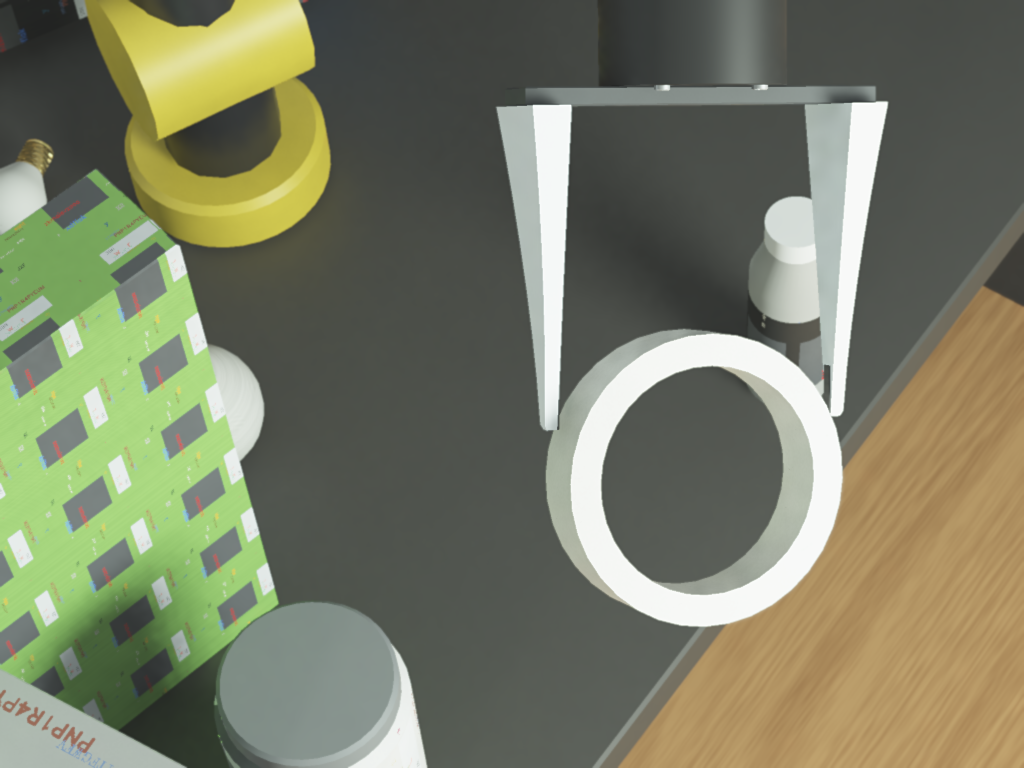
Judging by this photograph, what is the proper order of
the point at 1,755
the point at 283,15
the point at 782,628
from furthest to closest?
the point at 782,628
the point at 283,15
the point at 1,755

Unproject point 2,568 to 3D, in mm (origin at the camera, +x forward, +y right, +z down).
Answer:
(1039, -211, 76)

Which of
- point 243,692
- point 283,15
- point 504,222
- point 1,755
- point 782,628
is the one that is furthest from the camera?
point 782,628

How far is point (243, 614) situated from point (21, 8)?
41.2 centimetres

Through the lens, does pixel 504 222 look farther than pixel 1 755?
Yes

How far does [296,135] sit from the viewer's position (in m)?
1.346

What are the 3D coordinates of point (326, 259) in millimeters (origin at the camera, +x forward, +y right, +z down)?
(1343, -99, -67)

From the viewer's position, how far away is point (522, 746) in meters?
1.180

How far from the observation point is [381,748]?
103.9 centimetres

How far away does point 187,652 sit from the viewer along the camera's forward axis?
1195 mm

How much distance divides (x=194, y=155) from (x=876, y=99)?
37.5 cm

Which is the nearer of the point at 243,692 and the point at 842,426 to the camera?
the point at 243,692

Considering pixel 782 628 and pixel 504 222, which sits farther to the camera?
pixel 782 628

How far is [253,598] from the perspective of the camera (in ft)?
3.960

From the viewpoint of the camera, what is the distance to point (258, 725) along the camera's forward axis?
1.029m

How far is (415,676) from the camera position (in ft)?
3.946

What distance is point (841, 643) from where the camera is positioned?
1896 mm

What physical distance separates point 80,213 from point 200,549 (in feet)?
0.682

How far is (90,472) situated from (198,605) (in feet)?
0.499

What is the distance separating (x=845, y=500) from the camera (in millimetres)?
1964

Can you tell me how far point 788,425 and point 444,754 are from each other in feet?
1.288

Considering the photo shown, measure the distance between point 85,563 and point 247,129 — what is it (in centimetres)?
31.4

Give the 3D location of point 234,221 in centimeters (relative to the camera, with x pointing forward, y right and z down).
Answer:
(132.9, -14.7, -8.6)
